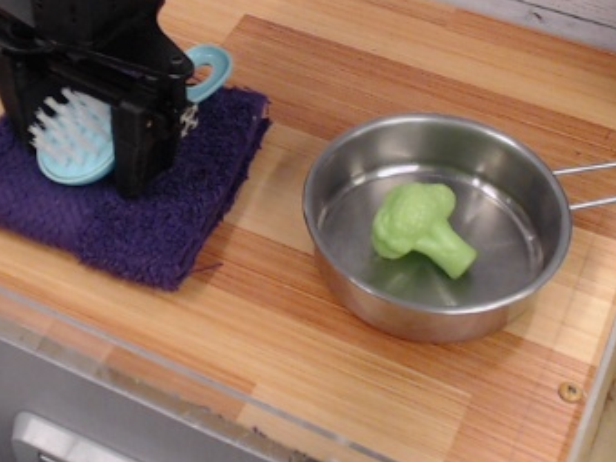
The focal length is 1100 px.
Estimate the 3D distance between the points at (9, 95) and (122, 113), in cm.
6.4
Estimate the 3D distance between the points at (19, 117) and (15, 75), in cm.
2.0
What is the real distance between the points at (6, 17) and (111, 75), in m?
0.053
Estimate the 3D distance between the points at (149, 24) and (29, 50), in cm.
5.3
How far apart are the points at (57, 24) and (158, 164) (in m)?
0.071
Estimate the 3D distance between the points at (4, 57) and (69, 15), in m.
0.047
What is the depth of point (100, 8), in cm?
39.5
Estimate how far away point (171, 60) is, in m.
0.392
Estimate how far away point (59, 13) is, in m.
0.396
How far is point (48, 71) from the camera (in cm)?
43.0
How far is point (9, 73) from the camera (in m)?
0.429
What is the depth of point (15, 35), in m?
0.430
